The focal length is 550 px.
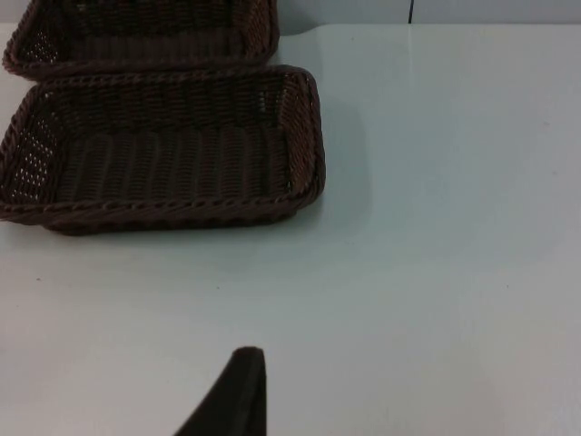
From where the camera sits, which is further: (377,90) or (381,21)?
(381,21)

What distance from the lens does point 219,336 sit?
0.44 metres

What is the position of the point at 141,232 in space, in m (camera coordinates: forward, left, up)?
(0.513, 0.137, 0.001)

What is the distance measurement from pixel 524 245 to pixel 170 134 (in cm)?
36.1

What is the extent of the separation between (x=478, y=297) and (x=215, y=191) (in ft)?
0.83

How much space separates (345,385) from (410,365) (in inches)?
2.03

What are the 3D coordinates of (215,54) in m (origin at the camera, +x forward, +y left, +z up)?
(0.671, 0.089, 0.216)

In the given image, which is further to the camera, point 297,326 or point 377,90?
point 377,90

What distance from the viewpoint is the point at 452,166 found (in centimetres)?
54.6

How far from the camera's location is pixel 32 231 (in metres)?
0.52

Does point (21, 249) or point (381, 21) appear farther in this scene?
point (381, 21)

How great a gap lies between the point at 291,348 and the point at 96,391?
148 mm

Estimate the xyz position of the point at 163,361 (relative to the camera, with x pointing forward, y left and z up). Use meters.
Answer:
(0.426, 0.096, -0.098)

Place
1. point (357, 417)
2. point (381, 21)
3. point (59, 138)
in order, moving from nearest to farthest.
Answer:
point (357, 417) < point (59, 138) < point (381, 21)

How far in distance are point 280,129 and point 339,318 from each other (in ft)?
0.75

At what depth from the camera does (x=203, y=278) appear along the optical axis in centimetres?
47.5

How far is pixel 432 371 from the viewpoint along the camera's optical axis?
408 mm

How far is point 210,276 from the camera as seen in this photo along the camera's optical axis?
0.48 m

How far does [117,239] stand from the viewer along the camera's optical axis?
1.671ft

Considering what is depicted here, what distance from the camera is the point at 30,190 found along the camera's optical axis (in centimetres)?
51.1

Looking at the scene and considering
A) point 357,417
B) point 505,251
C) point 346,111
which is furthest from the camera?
point 346,111

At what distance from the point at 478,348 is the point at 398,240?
117mm

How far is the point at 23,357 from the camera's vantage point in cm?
43.6
